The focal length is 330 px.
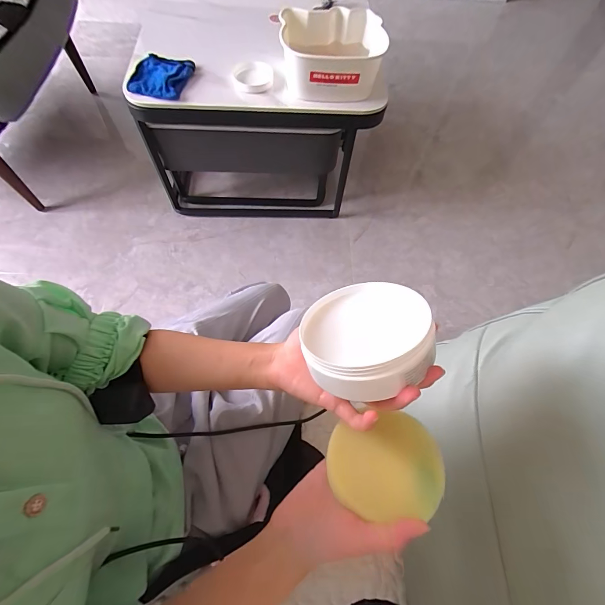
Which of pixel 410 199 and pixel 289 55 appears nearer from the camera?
pixel 289 55

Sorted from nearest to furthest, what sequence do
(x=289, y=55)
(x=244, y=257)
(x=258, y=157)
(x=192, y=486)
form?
1. (x=192, y=486)
2. (x=289, y=55)
3. (x=258, y=157)
4. (x=244, y=257)

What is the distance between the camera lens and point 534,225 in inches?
48.68

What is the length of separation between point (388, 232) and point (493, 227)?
404 mm

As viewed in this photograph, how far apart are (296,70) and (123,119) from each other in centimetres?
105.6

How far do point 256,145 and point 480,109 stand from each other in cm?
129.1

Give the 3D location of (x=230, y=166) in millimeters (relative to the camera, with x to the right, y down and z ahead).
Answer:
(-223, -424, 1022)

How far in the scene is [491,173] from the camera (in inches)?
61.44

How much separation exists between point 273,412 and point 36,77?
1.279 m

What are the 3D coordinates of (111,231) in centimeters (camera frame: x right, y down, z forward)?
(-66.2, -24.7, 113.6)

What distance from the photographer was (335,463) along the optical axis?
26.7 centimetres

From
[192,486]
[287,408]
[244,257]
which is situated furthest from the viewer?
[244,257]

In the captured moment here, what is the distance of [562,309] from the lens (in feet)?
1.137

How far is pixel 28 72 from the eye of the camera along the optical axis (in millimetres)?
999

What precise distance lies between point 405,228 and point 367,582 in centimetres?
106.6

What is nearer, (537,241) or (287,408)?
(287,408)

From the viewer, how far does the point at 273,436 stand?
0.467 m

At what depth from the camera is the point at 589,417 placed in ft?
0.973

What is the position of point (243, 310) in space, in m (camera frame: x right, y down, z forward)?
(-0.109, 0.014, 0.609)

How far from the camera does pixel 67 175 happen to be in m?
1.250

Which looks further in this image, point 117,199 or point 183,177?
point 117,199

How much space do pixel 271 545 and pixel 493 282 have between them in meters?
1.159

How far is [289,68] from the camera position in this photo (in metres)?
0.812
